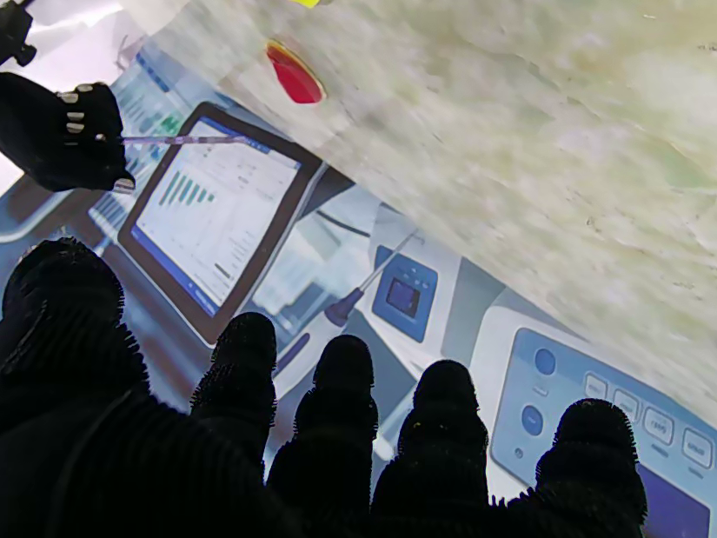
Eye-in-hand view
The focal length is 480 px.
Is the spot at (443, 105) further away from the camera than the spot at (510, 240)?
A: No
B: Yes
A
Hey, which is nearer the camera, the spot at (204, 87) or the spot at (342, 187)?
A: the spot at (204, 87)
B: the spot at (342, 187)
B
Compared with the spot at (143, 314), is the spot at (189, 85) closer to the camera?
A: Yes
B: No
B
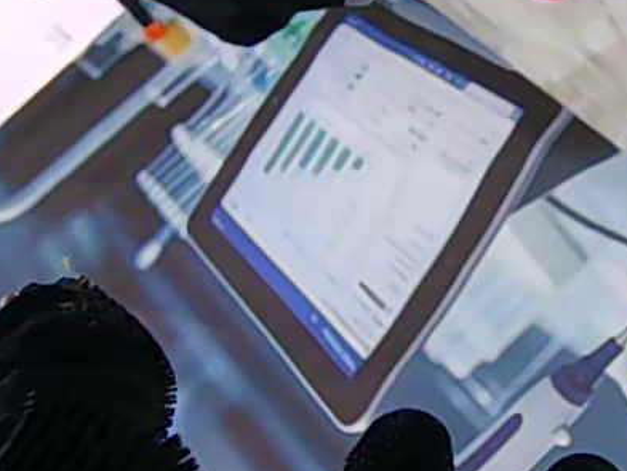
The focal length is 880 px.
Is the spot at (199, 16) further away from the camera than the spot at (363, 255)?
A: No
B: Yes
A
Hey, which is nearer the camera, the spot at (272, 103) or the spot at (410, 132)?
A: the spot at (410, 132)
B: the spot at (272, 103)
A
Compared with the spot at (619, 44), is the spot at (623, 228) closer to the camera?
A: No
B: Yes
A
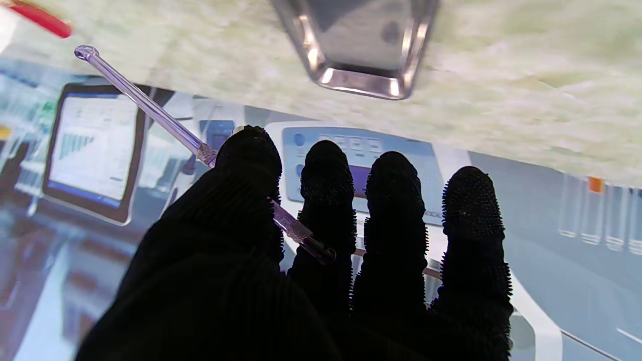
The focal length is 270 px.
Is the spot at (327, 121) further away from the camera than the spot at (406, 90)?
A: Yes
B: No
A
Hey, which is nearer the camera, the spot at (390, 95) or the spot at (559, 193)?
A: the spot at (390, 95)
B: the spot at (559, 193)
A
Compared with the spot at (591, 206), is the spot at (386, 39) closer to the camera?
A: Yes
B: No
A
